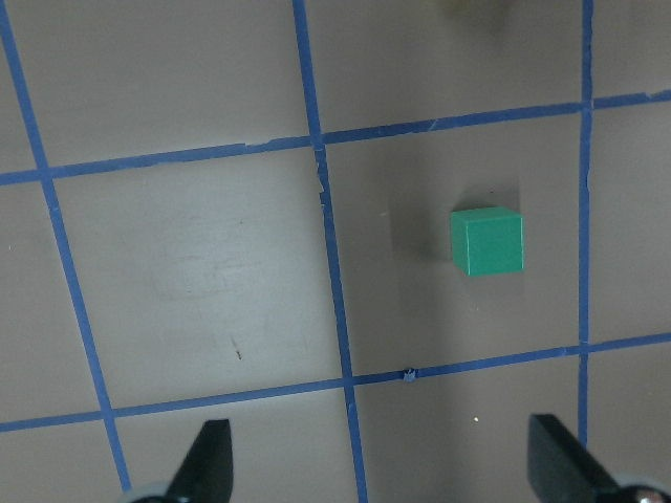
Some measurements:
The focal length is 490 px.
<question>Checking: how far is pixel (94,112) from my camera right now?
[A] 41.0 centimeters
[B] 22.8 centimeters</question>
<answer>[A] 41.0 centimeters</answer>
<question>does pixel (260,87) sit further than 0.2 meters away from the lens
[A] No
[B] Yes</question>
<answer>[B] Yes</answer>
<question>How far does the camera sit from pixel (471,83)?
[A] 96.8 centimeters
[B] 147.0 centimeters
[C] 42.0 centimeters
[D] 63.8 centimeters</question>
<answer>[C] 42.0 centimeters</answer>
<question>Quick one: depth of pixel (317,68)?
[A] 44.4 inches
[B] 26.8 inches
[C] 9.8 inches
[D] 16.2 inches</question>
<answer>[D] 16.2 inches</answer>
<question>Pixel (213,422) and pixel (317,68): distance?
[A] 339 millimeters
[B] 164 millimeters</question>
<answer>[A] 339 millimeters</answer>
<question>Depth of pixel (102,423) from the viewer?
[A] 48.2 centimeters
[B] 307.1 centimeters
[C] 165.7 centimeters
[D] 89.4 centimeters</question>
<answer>[A] 48.2 centimeters</answer>
